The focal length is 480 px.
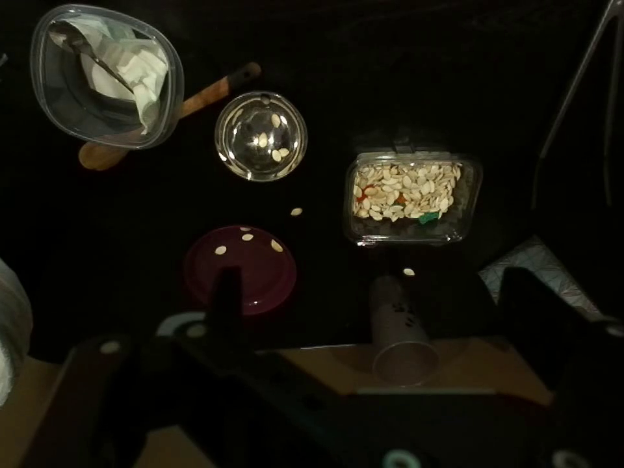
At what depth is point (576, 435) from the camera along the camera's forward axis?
0.077m

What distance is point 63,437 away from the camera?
7.9 cm

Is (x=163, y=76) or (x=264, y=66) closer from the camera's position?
(x=163, y=76)

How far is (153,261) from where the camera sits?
0.799m

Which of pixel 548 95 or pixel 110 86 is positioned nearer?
pixel 110 86

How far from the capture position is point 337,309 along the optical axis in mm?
877

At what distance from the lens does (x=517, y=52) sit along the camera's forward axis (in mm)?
635

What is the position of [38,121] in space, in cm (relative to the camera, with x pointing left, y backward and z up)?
(38.7, -64.9, 16.0)

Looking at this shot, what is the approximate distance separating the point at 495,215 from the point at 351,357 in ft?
1.204

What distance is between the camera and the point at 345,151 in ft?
2.302

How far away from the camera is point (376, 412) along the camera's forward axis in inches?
3.28

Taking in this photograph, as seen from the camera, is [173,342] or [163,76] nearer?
[173,342]

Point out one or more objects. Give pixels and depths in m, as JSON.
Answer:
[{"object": "silver bowl", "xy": [243, 144], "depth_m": 0.640}, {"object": "wooden spoon", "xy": [207, 98], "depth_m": 0.636}]

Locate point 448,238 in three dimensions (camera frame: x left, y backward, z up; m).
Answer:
(-0.204, -0.734, -0.007)

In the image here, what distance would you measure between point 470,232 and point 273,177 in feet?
1.123

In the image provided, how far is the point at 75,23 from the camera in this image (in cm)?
51.0

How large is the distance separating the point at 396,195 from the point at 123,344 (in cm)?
63.1

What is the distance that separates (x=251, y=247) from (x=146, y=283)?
20.5 cm
